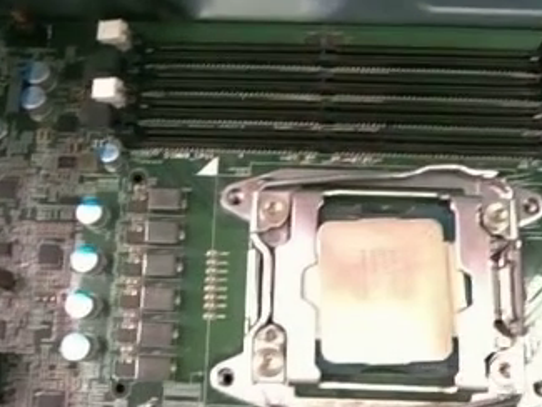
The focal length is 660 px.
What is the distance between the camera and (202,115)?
0.217 m

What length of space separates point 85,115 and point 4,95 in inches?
1.39

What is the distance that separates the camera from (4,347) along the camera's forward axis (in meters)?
0.202

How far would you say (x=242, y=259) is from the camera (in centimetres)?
20.8

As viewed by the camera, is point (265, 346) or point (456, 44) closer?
point (265, 346)

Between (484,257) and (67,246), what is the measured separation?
0.129m

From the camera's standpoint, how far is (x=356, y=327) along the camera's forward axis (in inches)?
7.62

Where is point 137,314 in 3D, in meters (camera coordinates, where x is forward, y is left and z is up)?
(0.203, 0.041, -0.034)

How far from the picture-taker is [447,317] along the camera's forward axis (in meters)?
0.195

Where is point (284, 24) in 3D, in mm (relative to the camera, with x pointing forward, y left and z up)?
(229, -5, 62)

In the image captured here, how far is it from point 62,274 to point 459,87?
0.141 metres

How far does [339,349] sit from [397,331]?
0.018m

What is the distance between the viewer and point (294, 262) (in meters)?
0.200

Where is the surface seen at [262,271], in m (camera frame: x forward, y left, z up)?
(0.204, 0.003, -0.021)

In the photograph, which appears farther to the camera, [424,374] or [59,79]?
[59,79]

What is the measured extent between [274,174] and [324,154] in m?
0.018

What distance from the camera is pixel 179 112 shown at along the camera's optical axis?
8.50 inches

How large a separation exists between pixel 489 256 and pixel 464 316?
0.020 meters

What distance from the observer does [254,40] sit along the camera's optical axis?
226 mm

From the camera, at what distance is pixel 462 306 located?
0.647ft
